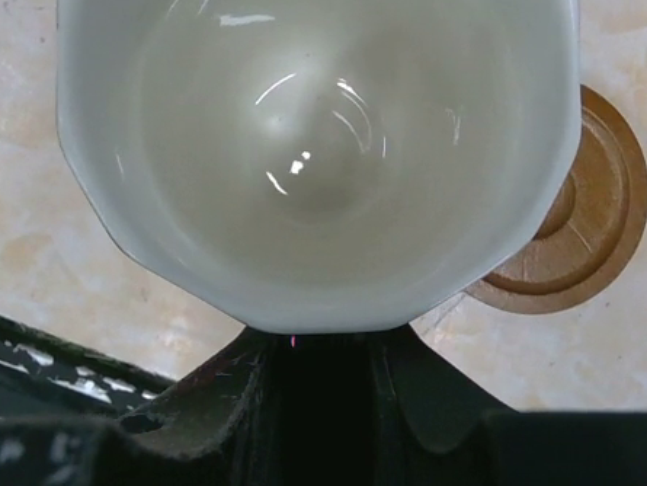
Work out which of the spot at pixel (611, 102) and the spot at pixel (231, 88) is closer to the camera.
spot at pixel (231, 88)

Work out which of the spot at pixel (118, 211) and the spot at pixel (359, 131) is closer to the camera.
spot at pixel (118, 211)

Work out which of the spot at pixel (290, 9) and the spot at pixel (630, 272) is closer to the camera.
spot at pixel (290, 9)

